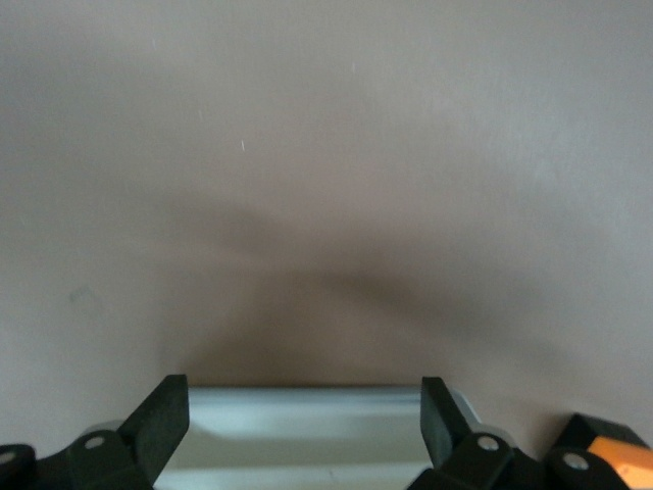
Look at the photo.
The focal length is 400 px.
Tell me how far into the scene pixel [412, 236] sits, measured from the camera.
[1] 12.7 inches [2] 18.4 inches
1

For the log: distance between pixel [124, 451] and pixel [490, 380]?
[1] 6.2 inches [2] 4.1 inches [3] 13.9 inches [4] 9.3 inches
3

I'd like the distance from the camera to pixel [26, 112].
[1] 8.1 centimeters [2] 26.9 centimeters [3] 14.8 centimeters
2

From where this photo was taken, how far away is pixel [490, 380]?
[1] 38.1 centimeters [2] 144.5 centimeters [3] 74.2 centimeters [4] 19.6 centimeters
1

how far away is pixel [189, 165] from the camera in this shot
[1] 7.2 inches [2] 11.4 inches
2

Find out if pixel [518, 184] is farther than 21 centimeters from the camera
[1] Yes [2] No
1

